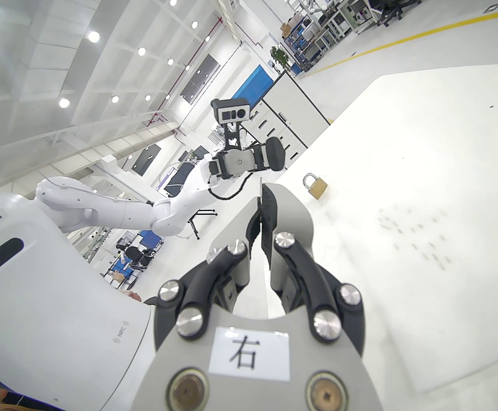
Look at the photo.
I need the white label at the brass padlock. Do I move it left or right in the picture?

right

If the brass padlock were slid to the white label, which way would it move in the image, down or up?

down

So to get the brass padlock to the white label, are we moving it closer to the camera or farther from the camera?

closer

